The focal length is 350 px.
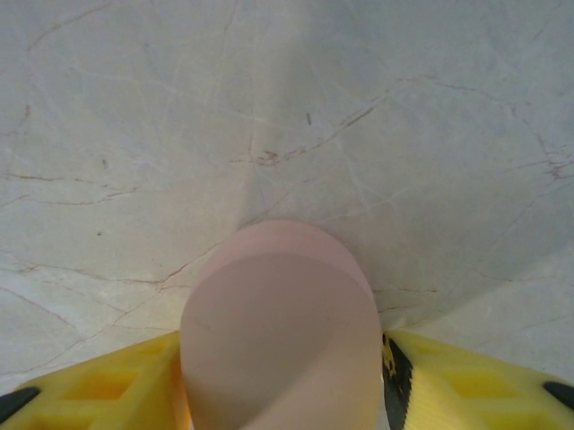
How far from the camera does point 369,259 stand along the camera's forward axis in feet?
0.288

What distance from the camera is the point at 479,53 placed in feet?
0.236

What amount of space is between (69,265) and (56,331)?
0.022 metres

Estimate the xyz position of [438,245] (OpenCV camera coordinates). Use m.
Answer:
(0.038, 0.007, 0.086)

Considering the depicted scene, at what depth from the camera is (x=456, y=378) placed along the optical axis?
0.069m

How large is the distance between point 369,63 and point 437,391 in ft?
0.212

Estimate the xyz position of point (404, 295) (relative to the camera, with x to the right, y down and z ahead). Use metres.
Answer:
(0.032, 0.020, 0.091)

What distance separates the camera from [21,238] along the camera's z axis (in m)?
0.088

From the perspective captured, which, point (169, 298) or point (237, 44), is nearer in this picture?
point (237, 44)

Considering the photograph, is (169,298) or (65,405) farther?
(169,298)

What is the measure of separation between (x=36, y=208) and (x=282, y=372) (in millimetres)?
70

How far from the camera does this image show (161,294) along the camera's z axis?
0.092 meters

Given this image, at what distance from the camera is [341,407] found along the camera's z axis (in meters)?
0.071

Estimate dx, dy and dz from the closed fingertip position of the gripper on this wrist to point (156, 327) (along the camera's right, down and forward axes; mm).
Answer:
(-36, -5, 3)

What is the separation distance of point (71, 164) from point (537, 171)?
10.7 centimetres

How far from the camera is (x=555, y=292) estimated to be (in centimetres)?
9.0

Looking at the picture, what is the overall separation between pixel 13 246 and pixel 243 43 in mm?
76

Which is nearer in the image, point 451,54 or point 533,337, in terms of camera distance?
point 451,54

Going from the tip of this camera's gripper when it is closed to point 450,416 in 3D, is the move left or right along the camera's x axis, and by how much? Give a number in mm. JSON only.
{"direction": "right", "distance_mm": 25}

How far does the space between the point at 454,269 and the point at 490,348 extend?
0.092 feet

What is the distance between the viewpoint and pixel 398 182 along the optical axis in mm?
81

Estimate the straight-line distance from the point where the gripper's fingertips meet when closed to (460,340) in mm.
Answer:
47

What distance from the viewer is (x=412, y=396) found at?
0.071 meters

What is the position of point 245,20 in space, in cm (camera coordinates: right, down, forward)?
(-0.8, -4.0, 7.1)
